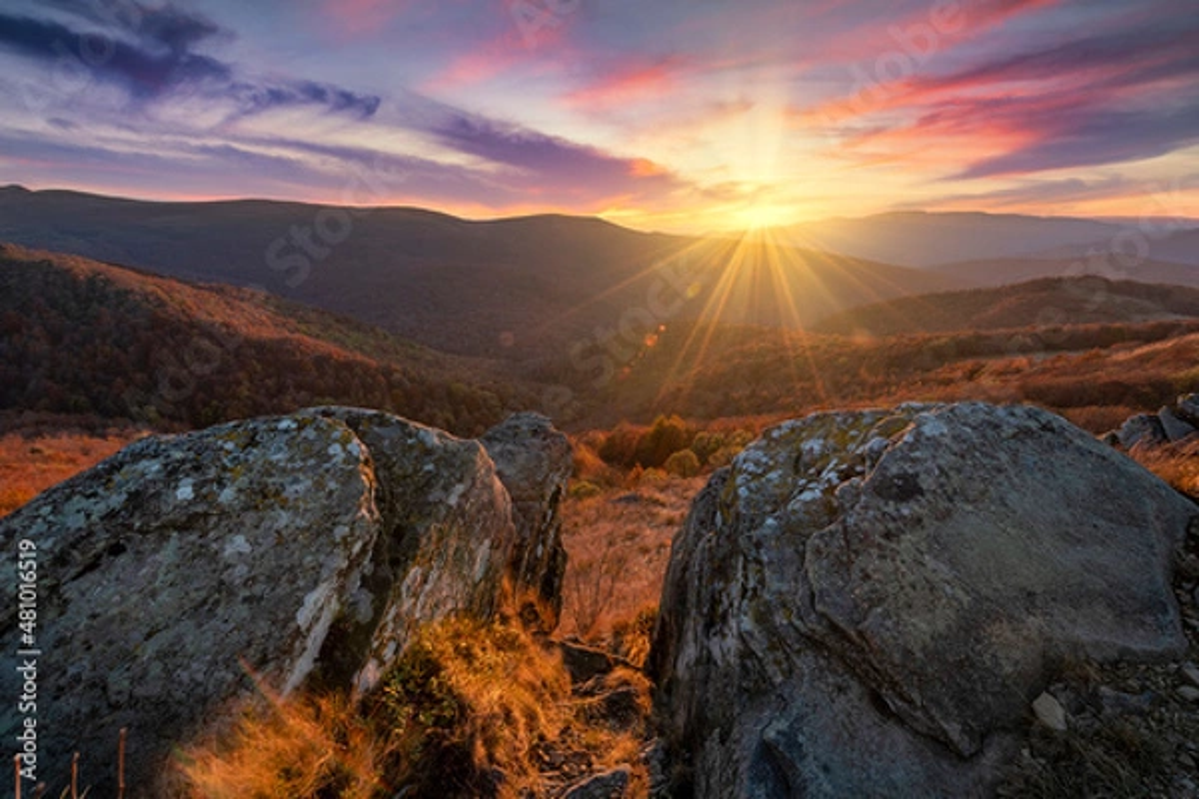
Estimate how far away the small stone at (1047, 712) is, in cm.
325.2
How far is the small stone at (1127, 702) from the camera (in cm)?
316.9
